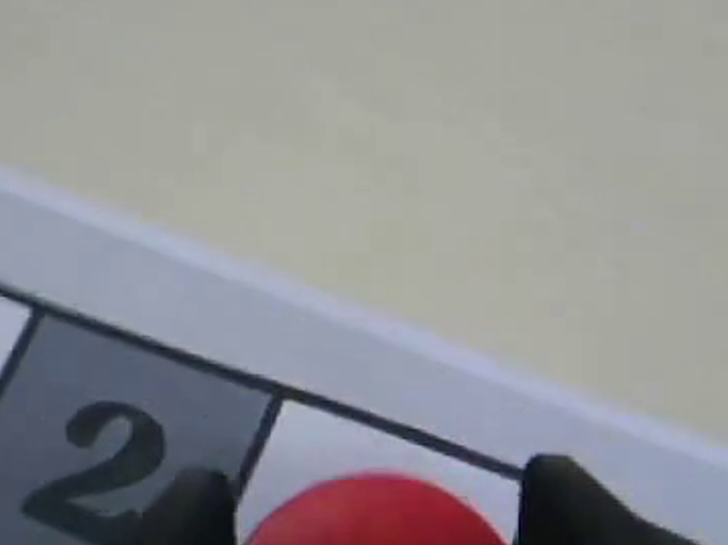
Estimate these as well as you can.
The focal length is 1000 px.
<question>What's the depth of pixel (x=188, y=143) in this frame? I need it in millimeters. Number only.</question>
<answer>185</answer>
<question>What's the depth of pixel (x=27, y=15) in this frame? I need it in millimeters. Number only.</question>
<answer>196</answer>
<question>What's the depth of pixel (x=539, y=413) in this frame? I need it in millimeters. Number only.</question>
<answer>164</answer>
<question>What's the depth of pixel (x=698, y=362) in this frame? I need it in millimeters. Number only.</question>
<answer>166</answer>
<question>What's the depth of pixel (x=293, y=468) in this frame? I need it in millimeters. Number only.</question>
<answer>163</answer>
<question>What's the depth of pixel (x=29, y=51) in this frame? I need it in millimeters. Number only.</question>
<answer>193</answer>
